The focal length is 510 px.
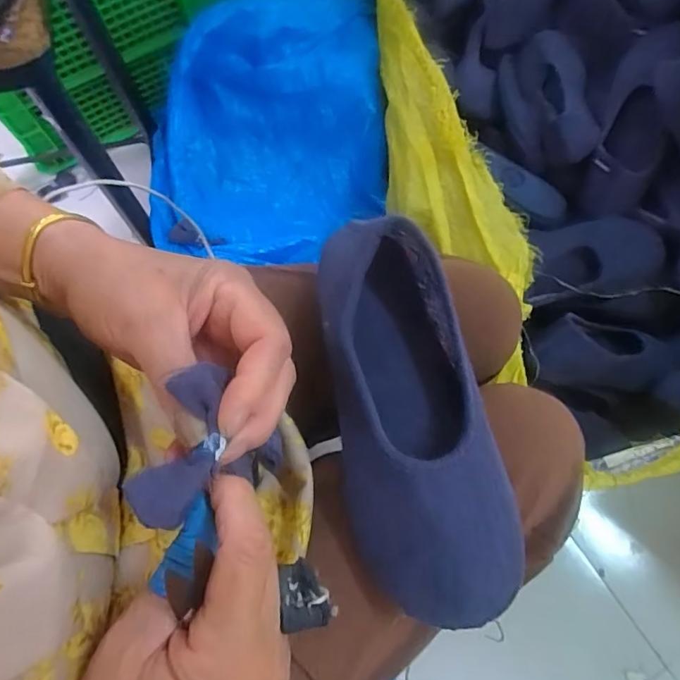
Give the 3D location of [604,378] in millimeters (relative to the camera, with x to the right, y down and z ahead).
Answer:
(342, 50, 664)

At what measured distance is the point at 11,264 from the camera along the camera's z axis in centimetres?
26.0

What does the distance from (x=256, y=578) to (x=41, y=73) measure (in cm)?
48.4

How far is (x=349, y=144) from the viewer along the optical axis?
2.535ft

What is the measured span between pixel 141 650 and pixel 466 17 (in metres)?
1.01

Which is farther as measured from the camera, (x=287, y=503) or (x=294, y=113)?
(x=294, y=113)

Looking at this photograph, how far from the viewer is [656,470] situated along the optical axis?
535 millimetres

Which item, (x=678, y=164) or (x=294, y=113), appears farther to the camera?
(x=294, y=113)

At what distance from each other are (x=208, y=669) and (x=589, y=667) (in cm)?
74.9

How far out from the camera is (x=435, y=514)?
0.28m

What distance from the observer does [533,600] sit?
756 millimetres

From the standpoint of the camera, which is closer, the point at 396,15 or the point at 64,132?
the point at 64,132

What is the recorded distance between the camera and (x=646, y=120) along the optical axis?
669 mm

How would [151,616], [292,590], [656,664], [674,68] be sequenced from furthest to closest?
[656,664]
[674,68]
[292,590]
[151,616]

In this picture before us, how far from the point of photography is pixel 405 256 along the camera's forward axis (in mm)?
370

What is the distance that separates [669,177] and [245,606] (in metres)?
0.74

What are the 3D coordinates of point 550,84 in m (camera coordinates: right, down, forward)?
(0.304, -0.368, 0.736)

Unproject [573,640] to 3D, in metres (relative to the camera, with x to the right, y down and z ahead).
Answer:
(0.330, 0.423, 0.730)

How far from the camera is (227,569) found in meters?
0.18

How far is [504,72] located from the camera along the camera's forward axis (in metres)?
0.80

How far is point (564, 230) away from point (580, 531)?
1.566ft

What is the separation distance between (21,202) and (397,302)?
0.23m

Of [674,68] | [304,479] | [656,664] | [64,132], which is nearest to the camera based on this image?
[304,479]
